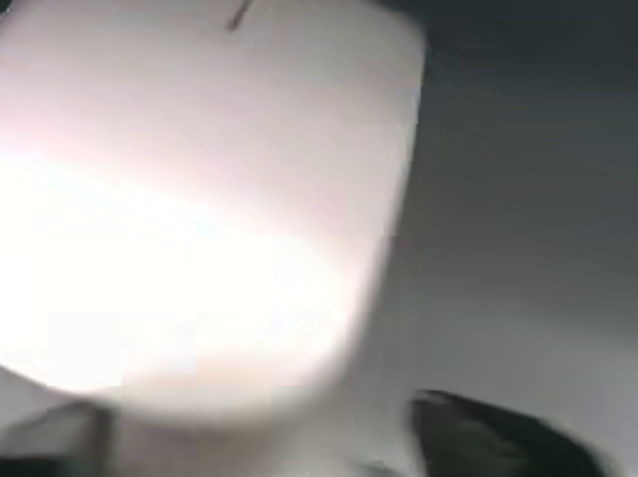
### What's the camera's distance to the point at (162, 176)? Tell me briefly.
Around 3.9 inches.

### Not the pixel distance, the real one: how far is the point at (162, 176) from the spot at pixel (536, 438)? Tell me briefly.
Estimated: 1.8 inches.

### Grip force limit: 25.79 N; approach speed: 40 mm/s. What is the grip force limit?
25.79 N

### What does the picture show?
A blurry close-up of a bright, whitish, rounded object against a grey background, with dark gripper fingers at the bottom.

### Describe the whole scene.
A large, pale, overexposed object with rounded corners fills the upper left of the view, with a short dark line near its top. Behind it is a plain grey surface that gets darker towards the top right. Dark gripper fingers show at the bottom left and bottom right.

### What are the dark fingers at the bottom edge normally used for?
Gripping and holding objects

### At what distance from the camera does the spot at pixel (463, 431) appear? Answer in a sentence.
I'd estimate 3.5 inches.

